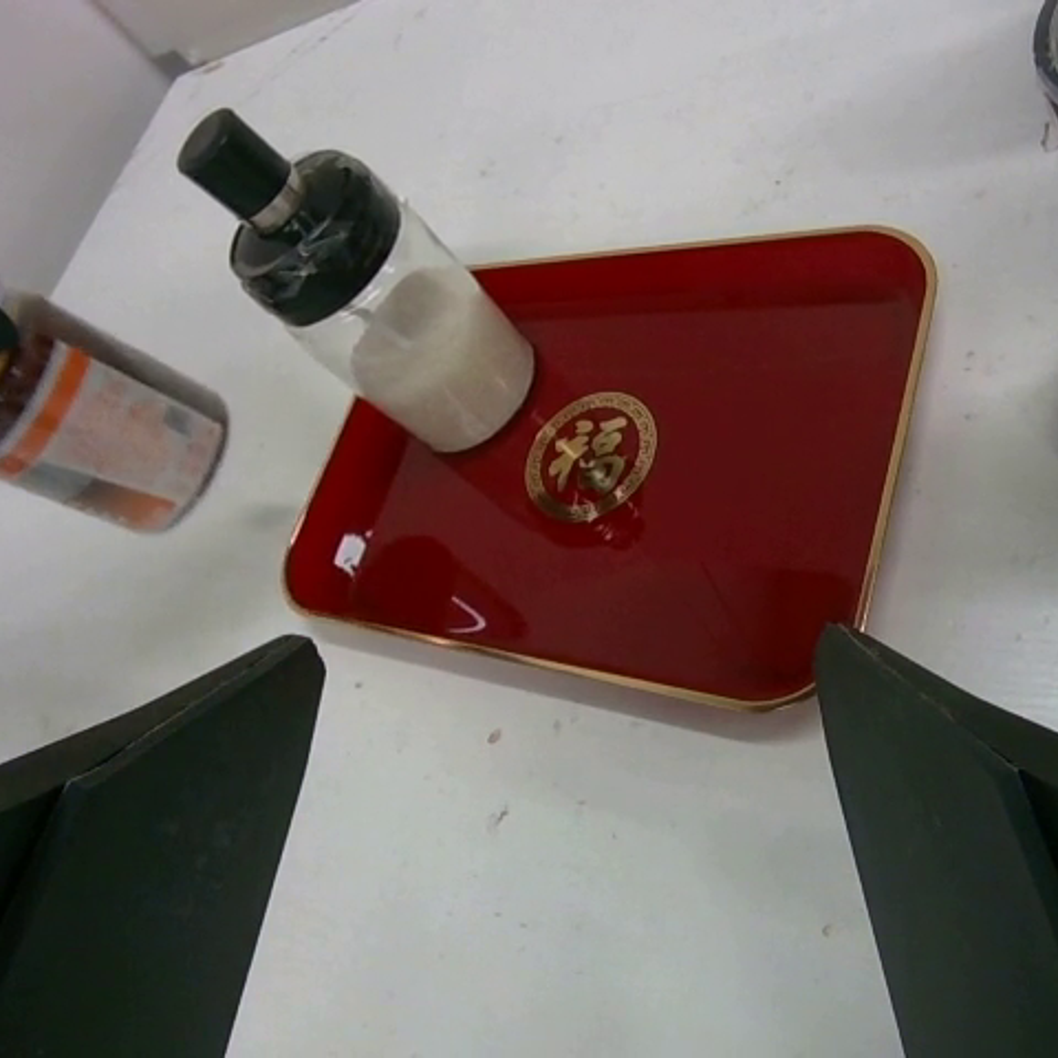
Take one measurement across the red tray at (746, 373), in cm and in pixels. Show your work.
Actual size ≈ 16.4 cm
Opposite edges: (558, 668), (649, 252)
Size in pixels = √((649 - 558)² + (668 - 252)²) = 426 px
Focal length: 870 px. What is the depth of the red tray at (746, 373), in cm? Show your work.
Depth = focal length · actual size / size in pixels = 870 · 16.4 / 426 = 33.5 cm
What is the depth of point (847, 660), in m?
0.130
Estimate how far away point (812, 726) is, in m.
0.248
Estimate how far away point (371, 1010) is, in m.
0.275
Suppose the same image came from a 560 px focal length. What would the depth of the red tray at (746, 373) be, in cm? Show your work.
Depth = focal length · actual size / size in pixels = 560 · 16.4 / 426 = 21.6 cm
